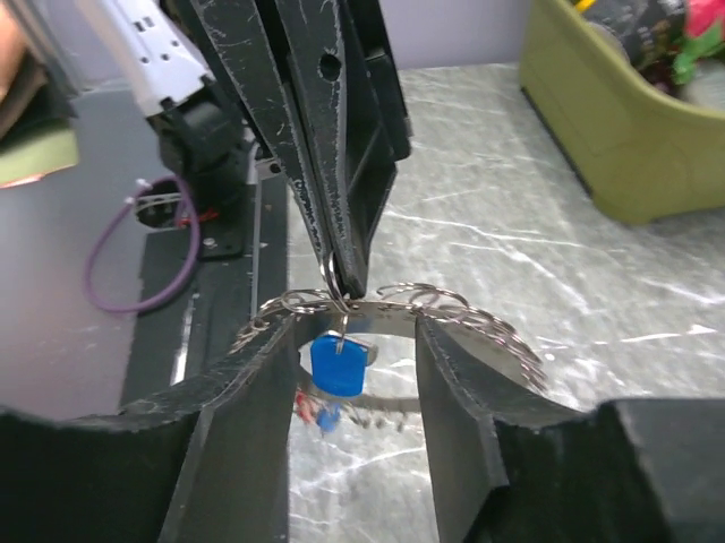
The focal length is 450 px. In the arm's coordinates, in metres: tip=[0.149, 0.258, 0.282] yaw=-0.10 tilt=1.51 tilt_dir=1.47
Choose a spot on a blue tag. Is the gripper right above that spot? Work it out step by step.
Blue tag: pixel (338, 372)
Going straight down, the gripper lands at: (358, 359)
Offset right in the picture ≈ -0.008 m
Offset up in the picture ≈ -0.002 m
Picture right, in the arm's axes = (cos(yaw), sin(yaw)) = (cos(-0.10), sin(-0.10)) = (0.995, -0.100)
Picture up, in the arm's axes = (-sin(yaw), cos(yaw)) = (0.100, 0.995)
Move = offset right × picture right + offset up × picture up = -0.008 × (0.995, -0.100) + (-0.002) × (0.100, 0.995) = (-0.008, -0.001) m
Target = tip + move = (0.149, 0.258) + (-0.008, -0.001) = (0.141, 0.257) m
Length of the move = √((-0.008)² + (-0.001)²) = 0.008 m
Lined up (within 0.02 m)? 0.008 < 0.02, so yes
